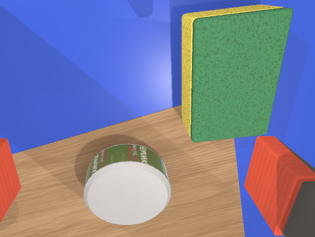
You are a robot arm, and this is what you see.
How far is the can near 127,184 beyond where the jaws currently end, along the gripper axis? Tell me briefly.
To be level with the can near 127,184, the gripper must still advance 86 mm.
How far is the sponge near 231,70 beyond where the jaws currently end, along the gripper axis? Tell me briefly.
To be level with the sponge near 231,70, the gripper must still advance 80 mm.
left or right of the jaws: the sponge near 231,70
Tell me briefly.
In this image, the sponge near 231,70 sits on the gripper's right.
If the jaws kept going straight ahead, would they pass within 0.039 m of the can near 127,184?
No.
